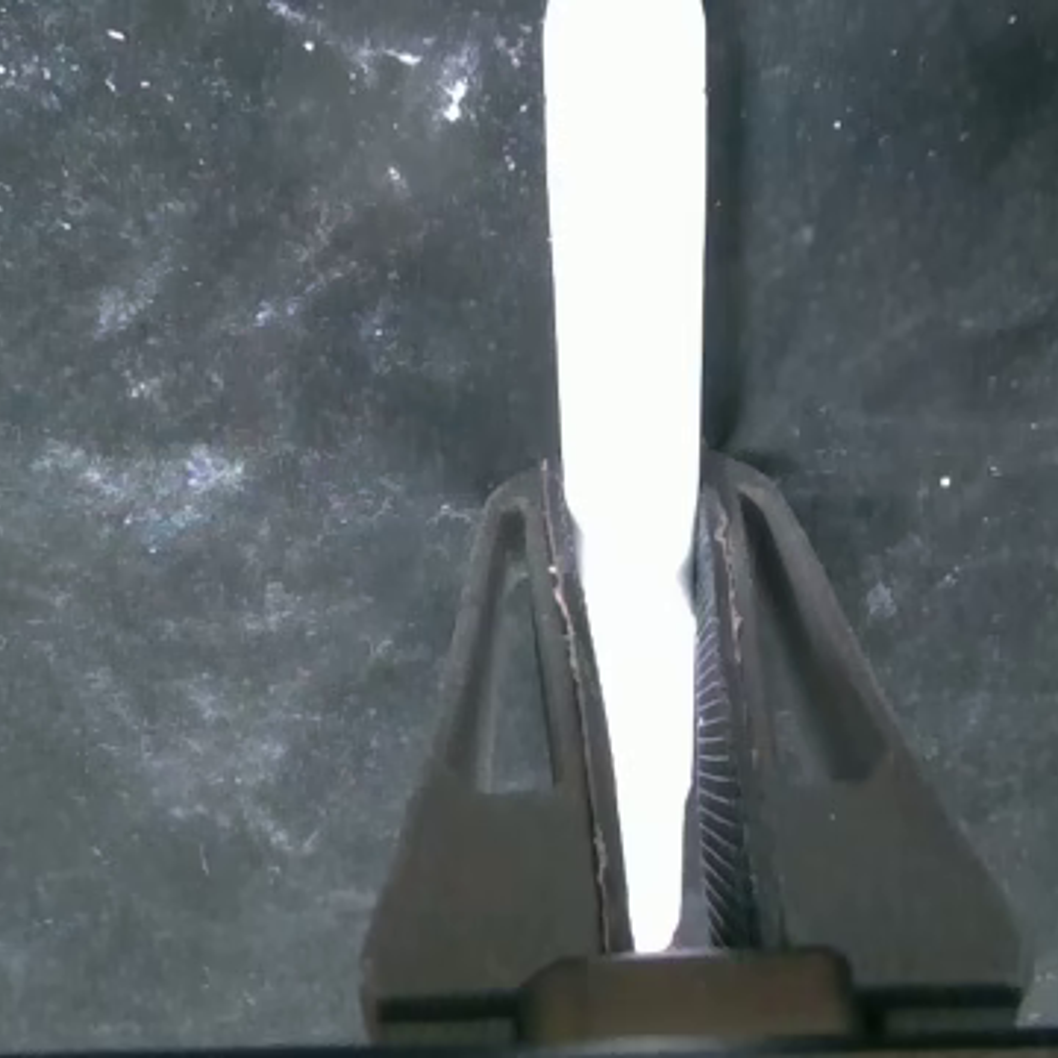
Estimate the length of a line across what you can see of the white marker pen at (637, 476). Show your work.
True size ≈ 1.4 cm
Endpoints: (565, 476), (697, 476)
Apparent size = 697 - 565 = 132 px
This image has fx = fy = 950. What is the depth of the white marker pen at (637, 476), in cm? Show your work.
Depth = focal length · true size / apparent size = 950 · 1.4 / 132 = 10.1 cm
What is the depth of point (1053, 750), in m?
0.135
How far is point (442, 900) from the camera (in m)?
0.070
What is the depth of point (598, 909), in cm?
6.9
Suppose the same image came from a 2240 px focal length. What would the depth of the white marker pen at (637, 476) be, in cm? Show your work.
Depth = focal length · true size / apparent size = 2240 · 1.4 / 132 = 23.8 cm
